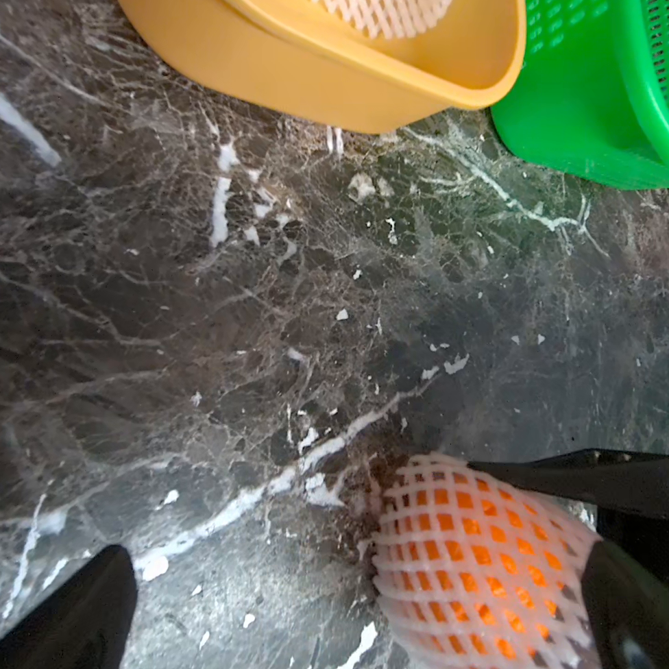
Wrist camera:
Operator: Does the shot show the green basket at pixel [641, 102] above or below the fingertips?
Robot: Above.
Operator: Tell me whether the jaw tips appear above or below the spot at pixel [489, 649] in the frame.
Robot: Above.
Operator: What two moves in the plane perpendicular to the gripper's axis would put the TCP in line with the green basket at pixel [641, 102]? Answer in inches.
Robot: 4.8 in to the right, 2.8 in up.
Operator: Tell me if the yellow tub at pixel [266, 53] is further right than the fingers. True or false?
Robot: False.
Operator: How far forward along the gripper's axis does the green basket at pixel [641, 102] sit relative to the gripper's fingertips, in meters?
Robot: 0.148 m.
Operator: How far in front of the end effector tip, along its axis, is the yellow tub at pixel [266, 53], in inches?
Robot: 3.7 in.
